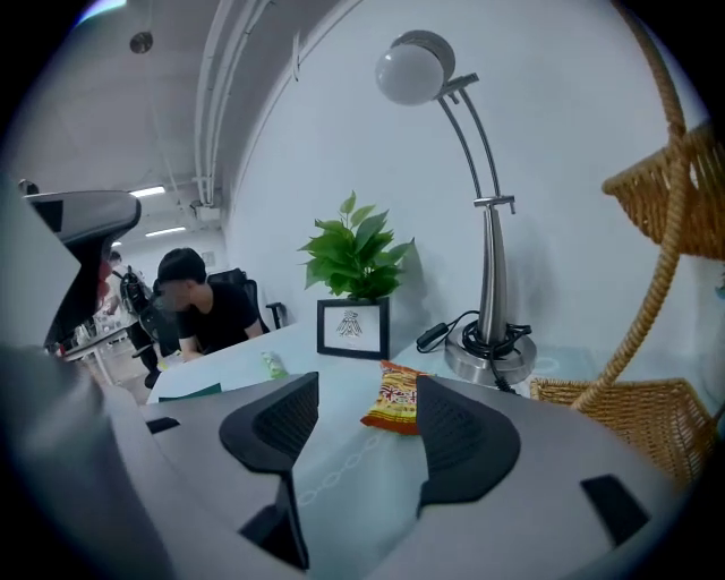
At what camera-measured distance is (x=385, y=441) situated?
143 millimetres

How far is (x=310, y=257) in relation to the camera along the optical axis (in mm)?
734

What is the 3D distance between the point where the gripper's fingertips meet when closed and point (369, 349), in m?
0.198

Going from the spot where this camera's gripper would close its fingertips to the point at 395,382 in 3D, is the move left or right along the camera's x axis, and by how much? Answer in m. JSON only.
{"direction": "right", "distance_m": 0.043}

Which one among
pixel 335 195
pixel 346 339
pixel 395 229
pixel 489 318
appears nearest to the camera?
pixel 489 318

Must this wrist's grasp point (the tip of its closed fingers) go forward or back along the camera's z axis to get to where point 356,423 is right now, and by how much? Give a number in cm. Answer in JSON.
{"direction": "forward", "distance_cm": 6.5}

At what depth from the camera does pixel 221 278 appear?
130.2 cm

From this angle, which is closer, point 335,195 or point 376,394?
point 376,394

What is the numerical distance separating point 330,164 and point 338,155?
4.9cm

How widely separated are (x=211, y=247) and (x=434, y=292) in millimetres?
5907

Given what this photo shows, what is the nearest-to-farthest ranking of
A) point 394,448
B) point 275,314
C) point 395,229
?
point 394,448 < point 395,229 < point 275,314

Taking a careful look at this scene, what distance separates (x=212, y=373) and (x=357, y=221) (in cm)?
43.2

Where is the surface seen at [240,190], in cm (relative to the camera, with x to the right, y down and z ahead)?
(-149.7, -122.5, 162.6)

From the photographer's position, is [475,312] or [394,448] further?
[475,312]

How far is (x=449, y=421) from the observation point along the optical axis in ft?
0.203

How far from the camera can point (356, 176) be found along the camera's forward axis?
44.7 centimetres

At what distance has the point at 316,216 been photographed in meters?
0.634

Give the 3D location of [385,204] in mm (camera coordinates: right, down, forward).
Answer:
(54, -223, 406)

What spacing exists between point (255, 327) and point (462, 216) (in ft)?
3.467

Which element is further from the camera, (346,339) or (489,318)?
(346,339)

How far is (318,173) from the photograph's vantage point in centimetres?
56.5

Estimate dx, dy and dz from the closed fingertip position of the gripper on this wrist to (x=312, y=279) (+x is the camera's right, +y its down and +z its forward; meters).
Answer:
(-0.074, -0.073, 0.151)

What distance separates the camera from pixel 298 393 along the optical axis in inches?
2.91

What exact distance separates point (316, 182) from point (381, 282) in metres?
0.529

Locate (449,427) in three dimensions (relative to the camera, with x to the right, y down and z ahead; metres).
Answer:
(0.039, 0.062, 0.061)

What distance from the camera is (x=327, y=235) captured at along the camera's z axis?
25.9 cm

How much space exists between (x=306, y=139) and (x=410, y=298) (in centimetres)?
78.2
